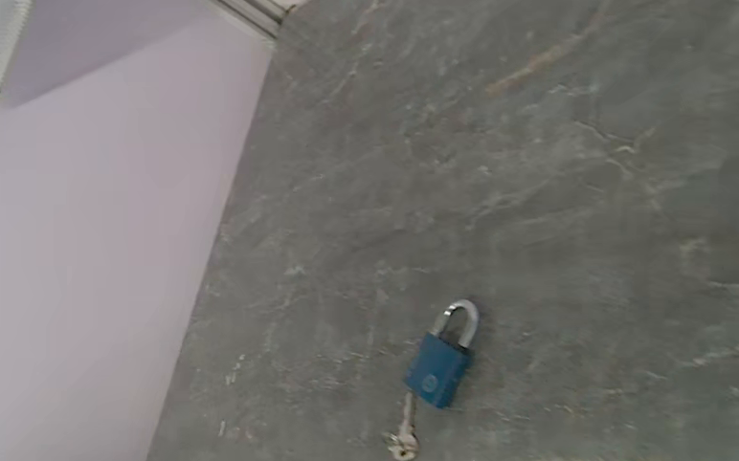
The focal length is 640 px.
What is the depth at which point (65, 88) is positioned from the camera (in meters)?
0.744

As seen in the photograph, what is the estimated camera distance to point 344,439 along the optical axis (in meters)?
0.458

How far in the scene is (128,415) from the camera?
0.750m

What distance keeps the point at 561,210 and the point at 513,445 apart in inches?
5.03

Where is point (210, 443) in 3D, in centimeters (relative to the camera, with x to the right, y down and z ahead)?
(-15.9, 19.9, 60.6)

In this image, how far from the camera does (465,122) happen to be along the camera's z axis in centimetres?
49.4

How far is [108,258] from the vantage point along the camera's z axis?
75.5 centimetres

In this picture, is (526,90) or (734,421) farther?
(526,90)

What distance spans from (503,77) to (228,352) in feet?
1.163

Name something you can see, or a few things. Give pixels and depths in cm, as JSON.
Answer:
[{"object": "loose key", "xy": [405, 439], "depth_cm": 41.3}]

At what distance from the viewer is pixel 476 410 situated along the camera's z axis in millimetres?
382

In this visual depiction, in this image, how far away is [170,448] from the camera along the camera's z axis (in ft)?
2.186

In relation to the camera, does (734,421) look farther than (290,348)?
No

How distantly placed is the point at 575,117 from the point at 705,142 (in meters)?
0.082

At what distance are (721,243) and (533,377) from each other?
104 millimetres

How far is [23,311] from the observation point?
690 mm

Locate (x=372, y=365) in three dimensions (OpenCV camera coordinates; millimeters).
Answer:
(0, 93, 467)

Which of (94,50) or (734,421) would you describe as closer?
(734,421)
